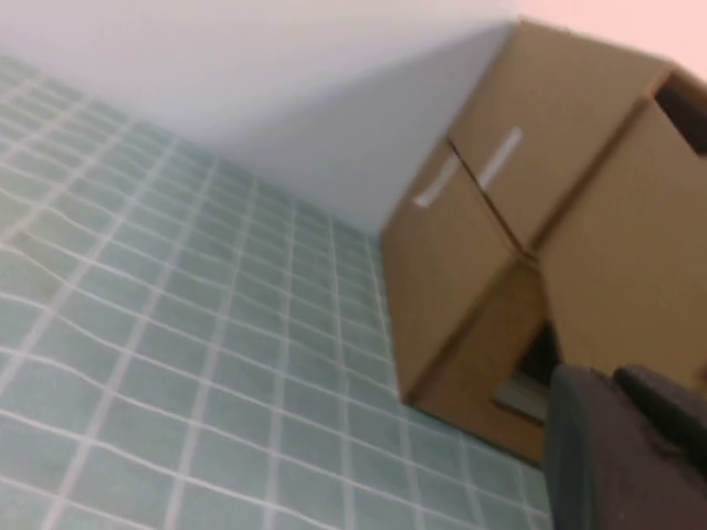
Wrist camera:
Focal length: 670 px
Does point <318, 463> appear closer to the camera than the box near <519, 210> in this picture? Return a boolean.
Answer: True
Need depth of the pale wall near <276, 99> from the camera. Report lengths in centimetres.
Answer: 64.0 centimetres.
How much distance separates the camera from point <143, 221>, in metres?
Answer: 0.477 metres.
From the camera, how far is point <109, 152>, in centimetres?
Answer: 54.5 centimetres.
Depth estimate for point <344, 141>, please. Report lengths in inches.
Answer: 26.0 inches.
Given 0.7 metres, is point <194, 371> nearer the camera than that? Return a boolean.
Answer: True
